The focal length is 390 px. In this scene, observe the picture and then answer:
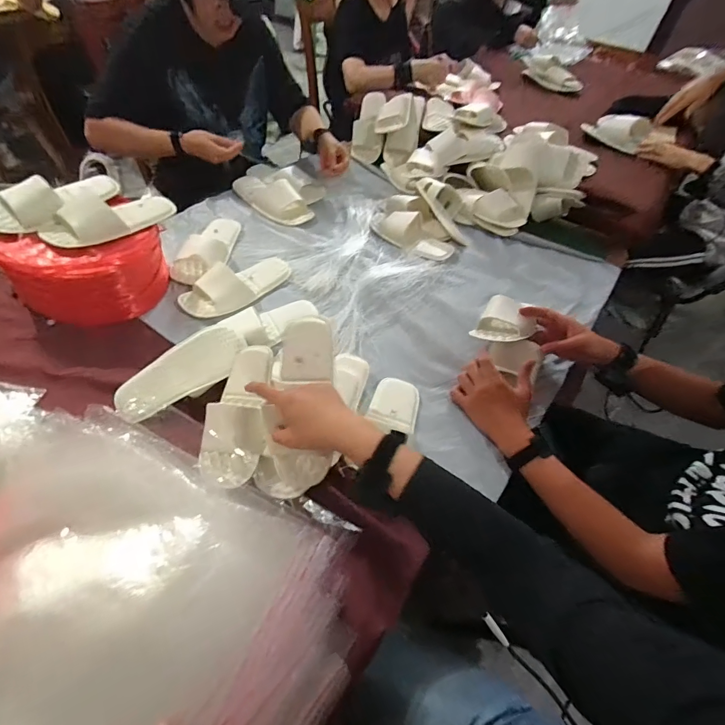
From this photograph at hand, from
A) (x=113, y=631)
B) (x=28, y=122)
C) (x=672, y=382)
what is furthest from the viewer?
(x=28, y=122)

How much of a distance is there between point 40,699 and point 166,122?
1.183 metres

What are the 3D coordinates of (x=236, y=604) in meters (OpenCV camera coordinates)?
(-0.139, 0.266, 0.417)

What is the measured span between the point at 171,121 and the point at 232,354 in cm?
76.2

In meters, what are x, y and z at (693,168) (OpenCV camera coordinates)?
(0.876, -0.509, 1.087)

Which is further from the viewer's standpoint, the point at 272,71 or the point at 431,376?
the point at 272,71

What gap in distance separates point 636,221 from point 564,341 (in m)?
0.599

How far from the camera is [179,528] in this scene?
449 mm

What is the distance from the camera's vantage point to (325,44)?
1.475 m

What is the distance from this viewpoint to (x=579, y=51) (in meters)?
1.597

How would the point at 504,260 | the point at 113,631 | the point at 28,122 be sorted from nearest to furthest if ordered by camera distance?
1. the point at 113,631
2. the point at 504,260
3. the point at 28,122

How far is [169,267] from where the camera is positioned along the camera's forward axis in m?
0.833

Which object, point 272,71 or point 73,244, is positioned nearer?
point 73,244

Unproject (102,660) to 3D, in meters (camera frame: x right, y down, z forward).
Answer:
(-0.256, 0.293, 0.367)

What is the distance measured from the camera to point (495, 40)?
1.704 metres

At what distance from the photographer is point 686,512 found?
1.843 ft

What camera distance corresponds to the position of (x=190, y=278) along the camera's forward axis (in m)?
0.824

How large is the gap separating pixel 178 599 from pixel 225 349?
1.263 feet

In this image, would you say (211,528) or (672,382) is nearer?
(211,528)

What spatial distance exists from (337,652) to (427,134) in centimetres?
124.6

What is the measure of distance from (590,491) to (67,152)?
8.261 feet

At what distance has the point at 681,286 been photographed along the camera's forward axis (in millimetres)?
1210

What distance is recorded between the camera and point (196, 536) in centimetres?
44.4
